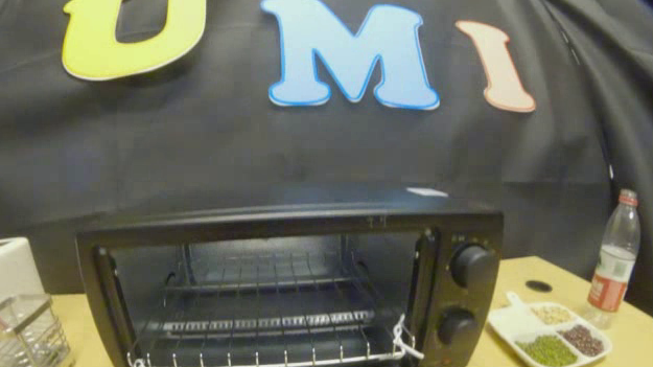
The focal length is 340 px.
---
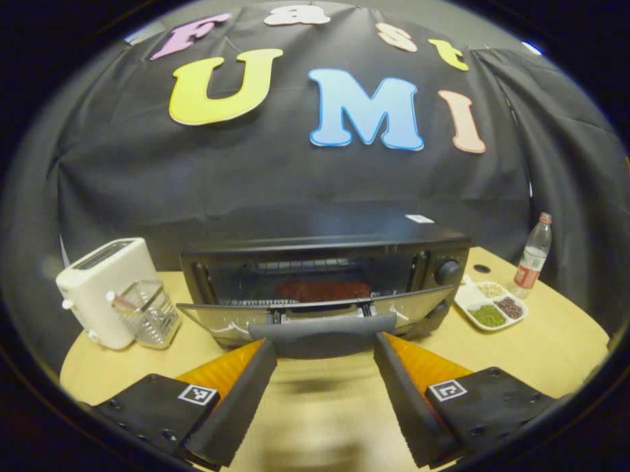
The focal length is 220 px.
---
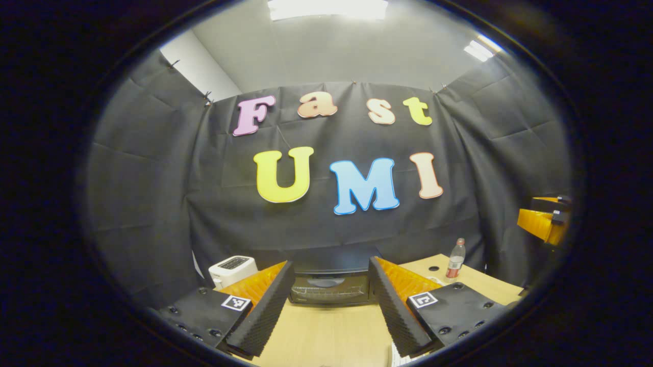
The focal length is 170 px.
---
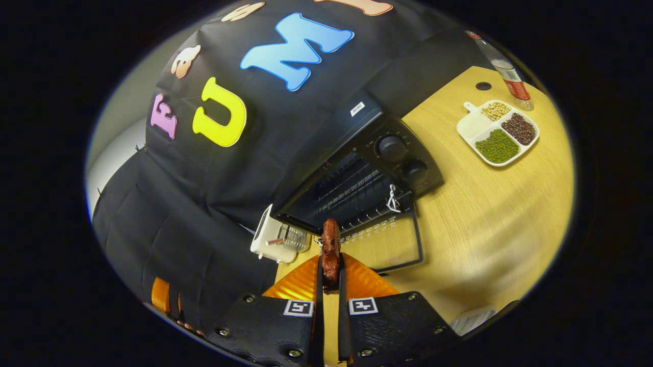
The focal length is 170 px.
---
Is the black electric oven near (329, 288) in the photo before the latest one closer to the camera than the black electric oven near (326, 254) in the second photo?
No.
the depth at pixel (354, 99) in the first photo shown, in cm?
64.3
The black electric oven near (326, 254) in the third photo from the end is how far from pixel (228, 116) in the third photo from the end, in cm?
55.2
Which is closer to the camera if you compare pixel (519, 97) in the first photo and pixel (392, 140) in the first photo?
pixel (392, 140) in the first photo
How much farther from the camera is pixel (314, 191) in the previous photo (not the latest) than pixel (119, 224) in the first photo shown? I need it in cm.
66.8
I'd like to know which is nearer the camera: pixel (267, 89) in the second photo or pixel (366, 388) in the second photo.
pixel (366, 388) in the second photo
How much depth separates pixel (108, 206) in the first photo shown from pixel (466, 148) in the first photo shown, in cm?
19.8
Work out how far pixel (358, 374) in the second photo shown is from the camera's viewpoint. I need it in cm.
23.0
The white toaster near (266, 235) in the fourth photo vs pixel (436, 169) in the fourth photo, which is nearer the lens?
pixel (436, 169) in the fourth photo
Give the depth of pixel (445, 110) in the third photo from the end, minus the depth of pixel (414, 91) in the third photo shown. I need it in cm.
-48.7
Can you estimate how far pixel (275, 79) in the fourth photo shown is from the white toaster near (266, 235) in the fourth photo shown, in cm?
57.9
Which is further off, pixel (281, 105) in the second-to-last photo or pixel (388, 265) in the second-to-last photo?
pixel (281, 105) in the second-to-last photo
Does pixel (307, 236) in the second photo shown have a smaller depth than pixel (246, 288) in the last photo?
Yes.
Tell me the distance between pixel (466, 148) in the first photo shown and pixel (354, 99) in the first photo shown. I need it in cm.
27.3
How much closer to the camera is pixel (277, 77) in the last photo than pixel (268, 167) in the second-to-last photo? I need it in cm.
49.7
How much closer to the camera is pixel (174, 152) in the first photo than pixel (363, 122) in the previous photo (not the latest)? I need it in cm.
43.2
